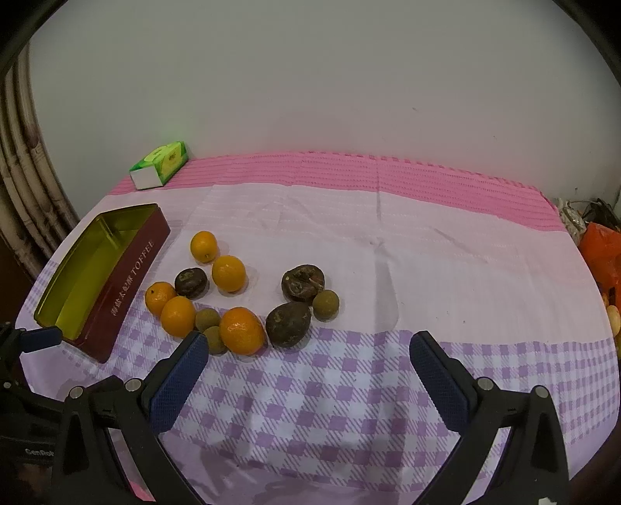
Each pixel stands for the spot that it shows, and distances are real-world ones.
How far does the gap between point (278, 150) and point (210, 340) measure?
0.438 meters

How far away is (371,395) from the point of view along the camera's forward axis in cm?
17.0

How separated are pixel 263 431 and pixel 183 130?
0.624 meters

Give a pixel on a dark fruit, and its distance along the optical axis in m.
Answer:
(288, 323), 0.190 m

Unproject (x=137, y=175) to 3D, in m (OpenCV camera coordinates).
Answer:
(-0.396, -0.206, 0.420)

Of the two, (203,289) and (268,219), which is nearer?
(203,289)

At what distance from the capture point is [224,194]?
387mm

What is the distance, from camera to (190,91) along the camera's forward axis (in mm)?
388

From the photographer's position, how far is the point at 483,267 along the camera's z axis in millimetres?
251

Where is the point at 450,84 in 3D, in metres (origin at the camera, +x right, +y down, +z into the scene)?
(0.273, -0.345, 0.300)

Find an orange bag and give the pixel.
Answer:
(602, 253)

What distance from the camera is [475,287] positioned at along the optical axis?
23.3cm

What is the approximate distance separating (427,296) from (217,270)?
22.0 centimetres

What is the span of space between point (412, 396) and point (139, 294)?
1.041ft

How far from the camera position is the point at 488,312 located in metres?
0.209

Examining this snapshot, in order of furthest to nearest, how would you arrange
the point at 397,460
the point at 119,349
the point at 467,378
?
the point at 119,349
the point at 397,460
the point at 467,378

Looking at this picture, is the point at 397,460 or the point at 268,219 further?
the point at 268,219

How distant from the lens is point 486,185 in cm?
38.2

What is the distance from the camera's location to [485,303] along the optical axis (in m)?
0.217
